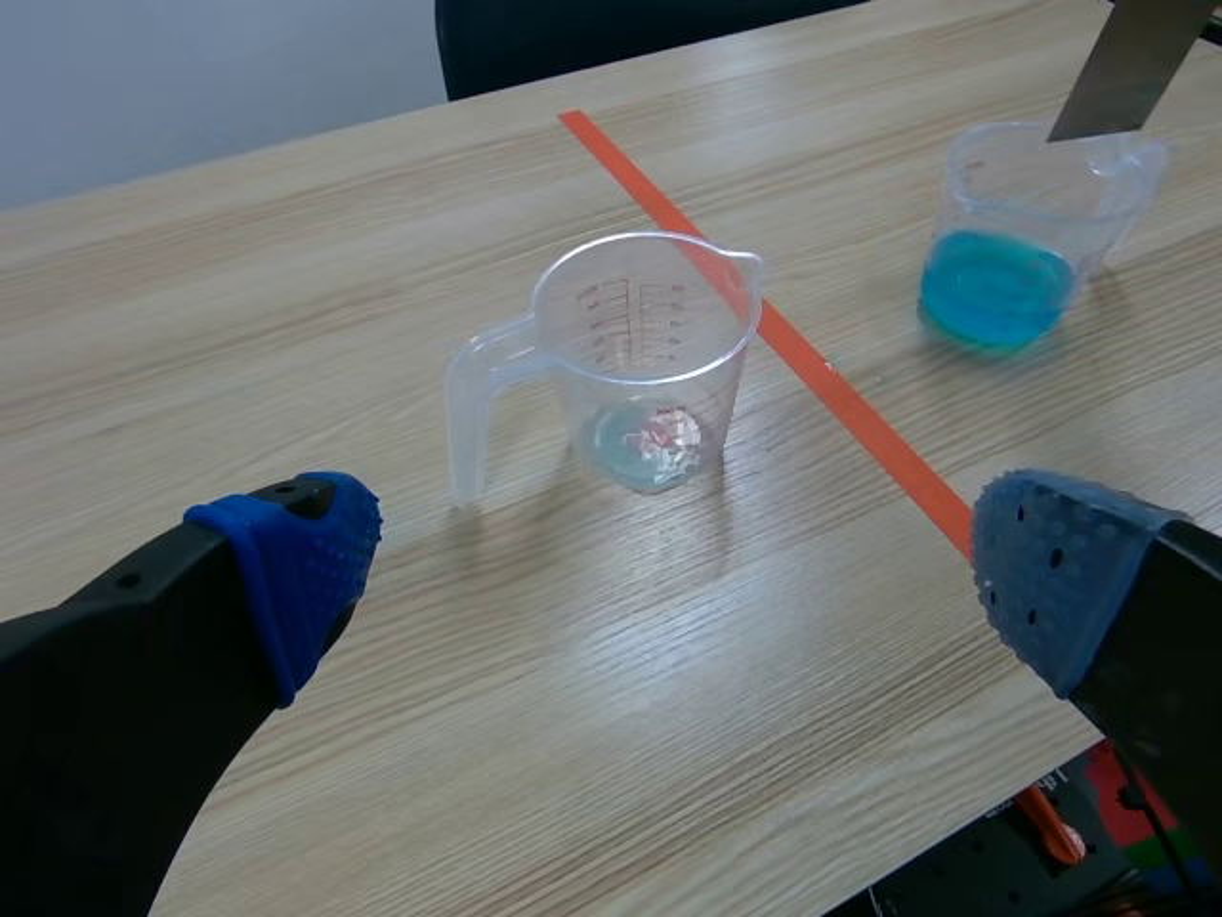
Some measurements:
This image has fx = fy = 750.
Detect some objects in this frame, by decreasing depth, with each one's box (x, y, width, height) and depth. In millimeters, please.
orange tape strip: [559, 111, 413, 449], 368 mm
clear plastic measuring cup: [447, 231, 317, 273], 367 mm
clear plastic measuring cup: [920, 122, 247, 228], 350 mm

